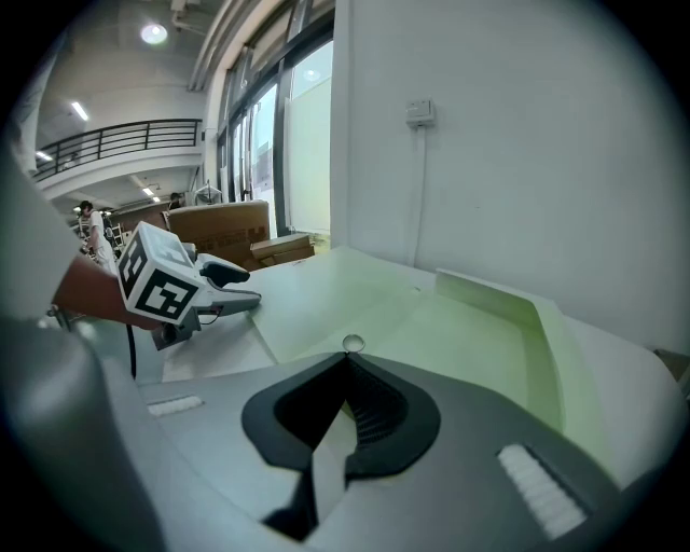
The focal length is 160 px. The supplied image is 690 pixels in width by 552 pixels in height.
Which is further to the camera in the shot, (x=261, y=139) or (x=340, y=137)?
(x=261, y=139)

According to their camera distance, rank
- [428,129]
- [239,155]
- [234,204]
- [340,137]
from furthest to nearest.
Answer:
[239,155] > [234,204] > [340,137] > [428,129]

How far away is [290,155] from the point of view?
4.012ft

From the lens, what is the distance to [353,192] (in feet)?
1.97

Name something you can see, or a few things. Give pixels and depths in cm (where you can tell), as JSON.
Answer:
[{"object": "folder", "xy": [464, 334], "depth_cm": 19.3}, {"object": "cable", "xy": [133, 352]}, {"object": "button", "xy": [352, 344]}]

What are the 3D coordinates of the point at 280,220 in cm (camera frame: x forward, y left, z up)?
(144.5, 62.9, 49.2)

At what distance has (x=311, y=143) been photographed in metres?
1.04

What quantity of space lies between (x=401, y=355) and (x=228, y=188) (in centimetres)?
322.3

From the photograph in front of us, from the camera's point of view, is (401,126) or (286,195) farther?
(286,195)

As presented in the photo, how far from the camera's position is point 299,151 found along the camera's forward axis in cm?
114.2

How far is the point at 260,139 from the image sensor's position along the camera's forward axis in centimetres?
139.7

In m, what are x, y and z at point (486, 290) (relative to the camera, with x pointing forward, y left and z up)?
(0.241, -0.252, -0.033)

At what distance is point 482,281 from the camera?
0.826 feet

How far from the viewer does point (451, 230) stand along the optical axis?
1.412 ft

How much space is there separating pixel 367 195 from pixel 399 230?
179 mm

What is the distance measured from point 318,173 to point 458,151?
988 mm

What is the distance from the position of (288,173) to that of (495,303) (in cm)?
164.4

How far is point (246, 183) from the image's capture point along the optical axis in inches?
68.63
